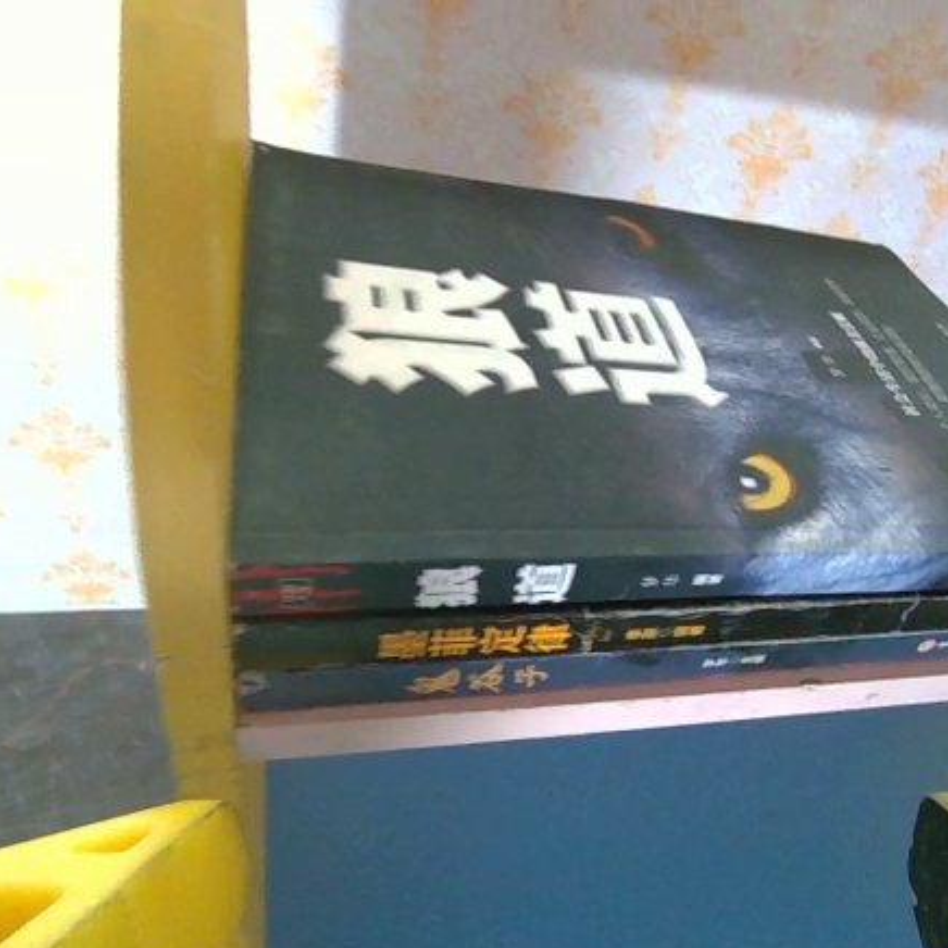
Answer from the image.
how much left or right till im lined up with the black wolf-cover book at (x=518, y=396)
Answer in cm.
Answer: Approximately 1 cm to the left.
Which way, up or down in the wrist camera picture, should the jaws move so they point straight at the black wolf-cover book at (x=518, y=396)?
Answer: Up from the camera's view.
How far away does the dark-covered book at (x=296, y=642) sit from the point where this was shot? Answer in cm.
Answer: Roughly 15 cm from the viewpoint.
